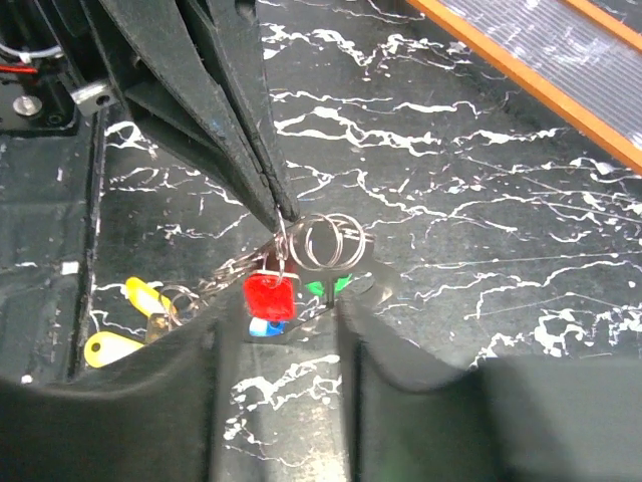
How far back from the lens is the point at x=568, y=208?
A) 38.6 centimetres
B) 24.6 centimetres
A)
Quick check: how far is the point at x=568, y=208 from the point at x=485, y=88?
A) 14.7 centimetres
B) 7.2 centimetres
A)
How much is the distance from the point at x=468, y=266 to the point at x=227, y=305?
A) 26.0 centimetres
B) 11.9 centimetres
C) 5.5 centimetres
A)
how far away is the point at x=595, y=329 from the camera in this shot
A) 3.2 centimetres
B) 33.2 centimetres
C) 15.2 centimetres
D) 6.9 centimetres
B)
For this image, determine the depth of the point at x=611, y=30.
A) 49.5 centimetres
B) 14.9 centimetres
C) 8.2 centimetres
D) 27.2 centimetres
A)
Work out how far the point at x=595, y=329 is from the point at x=611, y=30.
A) 36.5 centimetres
B) 124.7 centimetres
C) 19.7 centimetres
D) 67.4 centimetres
A)
